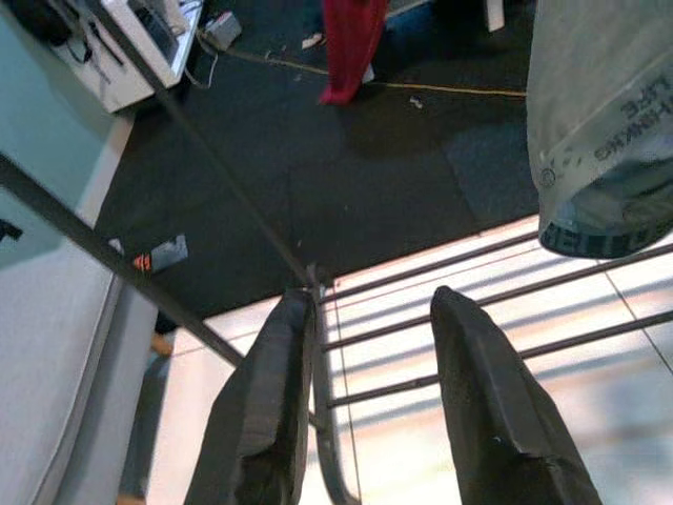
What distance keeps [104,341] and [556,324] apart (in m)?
0.798

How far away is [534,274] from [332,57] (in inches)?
33.64

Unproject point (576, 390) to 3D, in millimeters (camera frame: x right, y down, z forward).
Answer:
(380, 224, 682)

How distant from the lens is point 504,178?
3.168 feet

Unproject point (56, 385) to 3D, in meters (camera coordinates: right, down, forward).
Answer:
(-0.423, 0.198, 0.627)

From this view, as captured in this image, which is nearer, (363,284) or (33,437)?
(33,437)

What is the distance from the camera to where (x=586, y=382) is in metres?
0.684

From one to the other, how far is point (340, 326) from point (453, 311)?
0.830m

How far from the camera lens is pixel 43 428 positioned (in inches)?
23.21

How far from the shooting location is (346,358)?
856mm

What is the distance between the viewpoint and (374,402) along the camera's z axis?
30.78 inches

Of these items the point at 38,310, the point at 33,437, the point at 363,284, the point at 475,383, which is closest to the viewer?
the point at 475,383

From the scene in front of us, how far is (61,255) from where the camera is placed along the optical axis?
818 millimetres

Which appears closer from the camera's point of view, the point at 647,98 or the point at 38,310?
the point at 647,98

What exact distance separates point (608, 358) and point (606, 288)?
134 mm

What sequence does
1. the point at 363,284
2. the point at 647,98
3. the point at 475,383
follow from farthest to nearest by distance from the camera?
the point at 363,284 > the point at 647,98 > the point at 475,383

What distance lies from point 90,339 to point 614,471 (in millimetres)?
826

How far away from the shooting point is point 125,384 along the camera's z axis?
770 mm

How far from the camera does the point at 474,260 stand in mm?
890

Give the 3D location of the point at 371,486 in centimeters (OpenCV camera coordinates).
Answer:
(5.1, 38.8, 70.1)

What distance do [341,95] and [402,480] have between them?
1098mm

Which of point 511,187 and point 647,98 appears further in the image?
point 511,187

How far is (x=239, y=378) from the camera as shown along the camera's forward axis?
0.239ft
